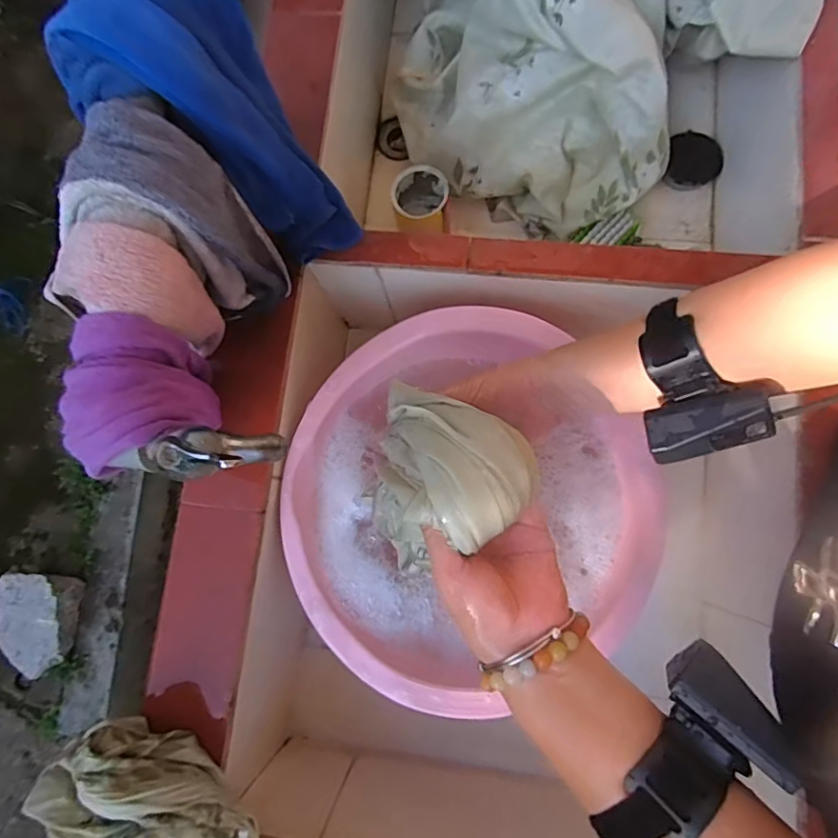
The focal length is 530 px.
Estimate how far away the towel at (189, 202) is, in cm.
38.9
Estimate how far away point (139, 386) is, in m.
0.33
